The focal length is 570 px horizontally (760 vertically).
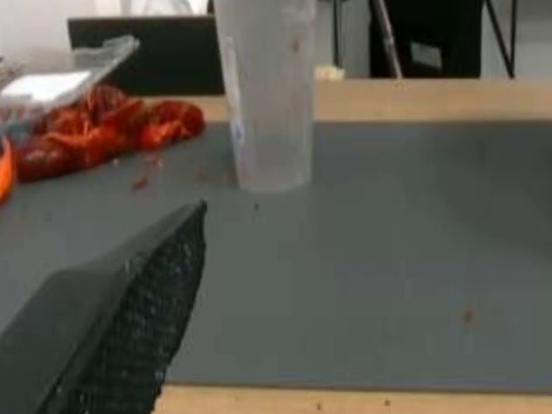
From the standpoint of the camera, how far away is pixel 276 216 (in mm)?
407

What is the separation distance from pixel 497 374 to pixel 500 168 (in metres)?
0.251

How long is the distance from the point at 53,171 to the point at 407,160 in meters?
0.298

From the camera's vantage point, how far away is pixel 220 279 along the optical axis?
1.094 feet

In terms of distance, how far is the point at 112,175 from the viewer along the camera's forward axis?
520 millimetres

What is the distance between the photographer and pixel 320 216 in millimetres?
399

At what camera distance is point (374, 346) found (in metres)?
0.252

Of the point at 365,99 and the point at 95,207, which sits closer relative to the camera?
the point at 95,207

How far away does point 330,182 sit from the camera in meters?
0.462

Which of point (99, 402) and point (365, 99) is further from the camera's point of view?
point (365, 99)

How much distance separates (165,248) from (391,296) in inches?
7.71

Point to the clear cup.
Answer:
(266, 53)

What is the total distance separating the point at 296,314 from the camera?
11.35 inches

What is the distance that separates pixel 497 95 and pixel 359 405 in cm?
55.6

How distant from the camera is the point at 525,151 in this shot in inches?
18.47

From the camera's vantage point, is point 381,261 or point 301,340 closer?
point 301,340

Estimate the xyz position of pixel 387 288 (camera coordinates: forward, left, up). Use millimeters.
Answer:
(296, -59, -32)

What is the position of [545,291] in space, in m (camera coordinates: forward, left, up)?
(0.267, -0.134, -0.032)
